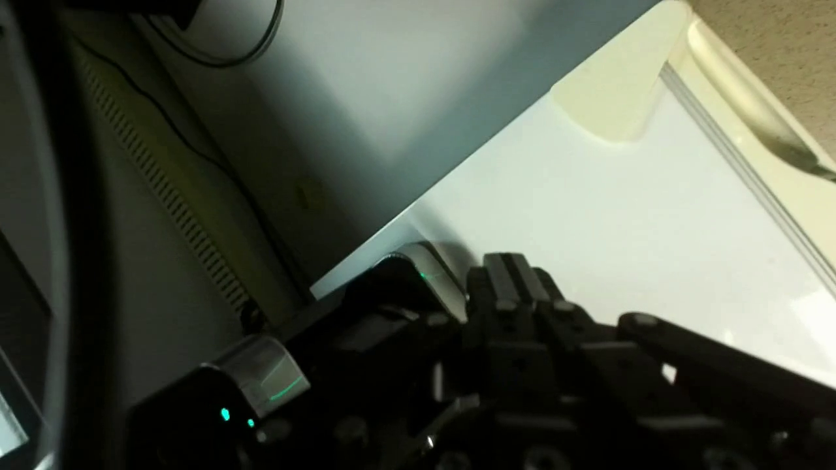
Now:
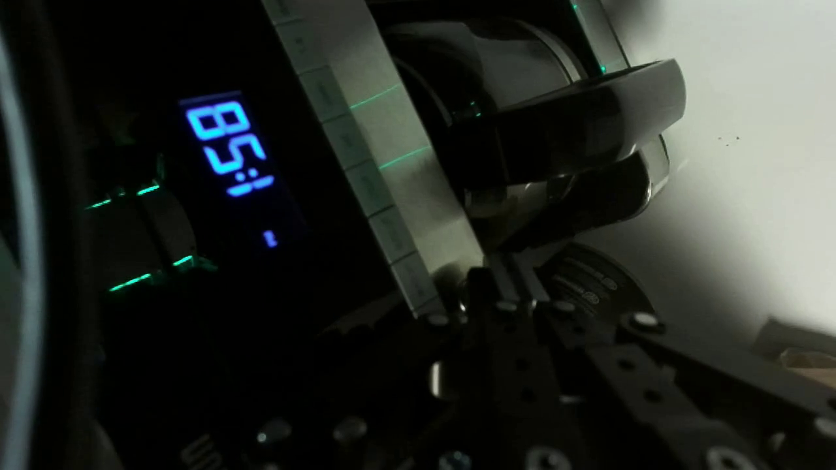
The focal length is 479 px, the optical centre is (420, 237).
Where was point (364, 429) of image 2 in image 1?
on the gripper
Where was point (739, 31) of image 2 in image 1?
hidden
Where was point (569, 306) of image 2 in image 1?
on the gripper
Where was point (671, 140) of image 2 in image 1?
hidden
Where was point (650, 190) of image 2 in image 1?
hidden
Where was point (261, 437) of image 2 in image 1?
on the gripper
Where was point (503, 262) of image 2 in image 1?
on the gripper
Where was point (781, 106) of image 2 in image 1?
hidden
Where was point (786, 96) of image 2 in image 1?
hidden
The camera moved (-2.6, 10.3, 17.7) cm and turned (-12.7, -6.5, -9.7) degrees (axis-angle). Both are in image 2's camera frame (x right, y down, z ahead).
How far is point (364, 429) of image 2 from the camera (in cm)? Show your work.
Same point in image 1: it moves with the camera, so can't triangulate
Estimated depth ≈ 8.7 cm
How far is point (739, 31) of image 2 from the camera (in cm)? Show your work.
Same point in image 1: hidden, so can't triangulate
Estimated depth ≈ 29.3 cm
